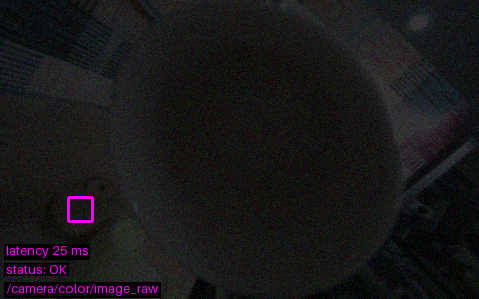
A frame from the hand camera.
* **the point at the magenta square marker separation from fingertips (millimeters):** 286
